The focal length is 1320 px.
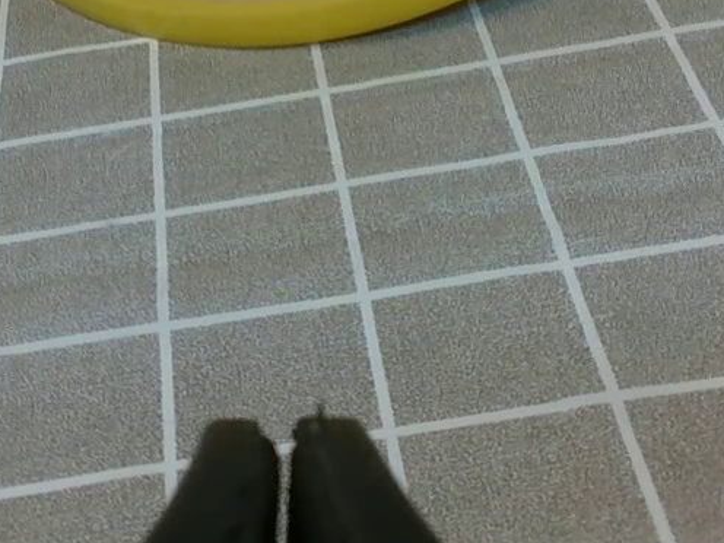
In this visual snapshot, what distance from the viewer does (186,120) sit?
36.3 centimetres

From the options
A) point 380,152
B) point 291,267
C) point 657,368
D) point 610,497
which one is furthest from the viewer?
point 380,152

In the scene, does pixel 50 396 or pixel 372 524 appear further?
pixel 50 396

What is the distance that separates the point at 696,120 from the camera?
344mm

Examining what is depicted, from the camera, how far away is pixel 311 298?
314 mm

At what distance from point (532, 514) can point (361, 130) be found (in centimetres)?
12.4

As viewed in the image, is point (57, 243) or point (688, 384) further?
point (57, 243)

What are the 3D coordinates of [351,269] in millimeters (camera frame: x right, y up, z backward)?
(-3, 1, -319)

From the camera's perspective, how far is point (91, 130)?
0.363 m

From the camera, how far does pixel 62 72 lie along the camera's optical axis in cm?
38.3

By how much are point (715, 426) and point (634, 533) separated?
0.031 meters

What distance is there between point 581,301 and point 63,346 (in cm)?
12.1

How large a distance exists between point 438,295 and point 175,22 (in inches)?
5.05

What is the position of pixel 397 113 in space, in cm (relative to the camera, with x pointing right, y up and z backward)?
(1.0, 4.3, -35.7)

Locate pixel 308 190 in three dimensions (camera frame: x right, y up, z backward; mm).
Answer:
(-14, 21, -340)

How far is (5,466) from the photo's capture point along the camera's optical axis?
288mm

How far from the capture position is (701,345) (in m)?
0.295

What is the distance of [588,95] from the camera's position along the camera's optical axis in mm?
354

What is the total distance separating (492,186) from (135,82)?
0.112 m

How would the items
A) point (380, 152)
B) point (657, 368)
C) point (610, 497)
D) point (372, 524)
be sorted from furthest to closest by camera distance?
point (380, 152)
point (657, 368)
point (610, 497)
point (372, 524)

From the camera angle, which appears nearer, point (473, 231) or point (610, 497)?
point (610, 497)

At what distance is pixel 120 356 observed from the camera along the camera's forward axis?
1.007 feet
